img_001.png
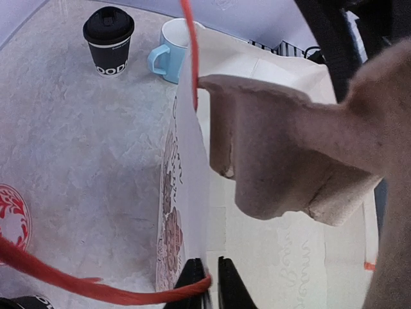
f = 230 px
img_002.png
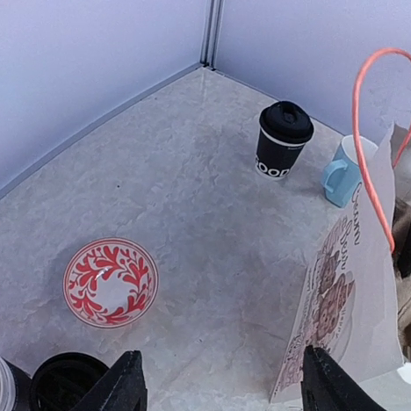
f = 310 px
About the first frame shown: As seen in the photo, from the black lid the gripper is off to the right.
